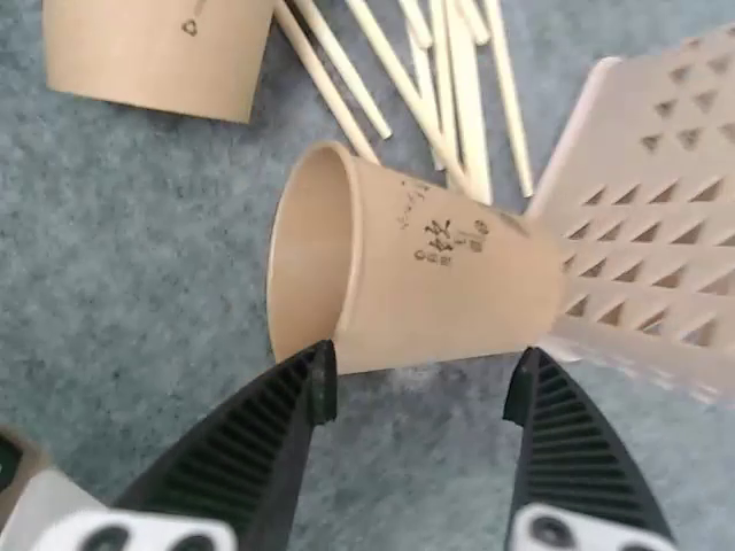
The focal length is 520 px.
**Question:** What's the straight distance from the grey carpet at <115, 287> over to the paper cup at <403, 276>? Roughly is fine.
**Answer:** Approx. 4 inches.

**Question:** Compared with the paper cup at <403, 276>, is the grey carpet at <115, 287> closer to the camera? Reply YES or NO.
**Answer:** NO.

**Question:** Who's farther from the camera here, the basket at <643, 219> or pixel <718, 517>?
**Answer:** Pixel <718, 517>.

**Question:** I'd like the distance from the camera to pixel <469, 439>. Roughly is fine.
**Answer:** Approx. 9 inches.

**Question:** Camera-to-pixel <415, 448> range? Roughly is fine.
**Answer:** Approx. 9 inches.

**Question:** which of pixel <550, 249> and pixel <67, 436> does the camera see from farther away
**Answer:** Pixel <550, 249>.

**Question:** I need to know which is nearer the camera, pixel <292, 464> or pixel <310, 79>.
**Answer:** Pixel <292, 464>.

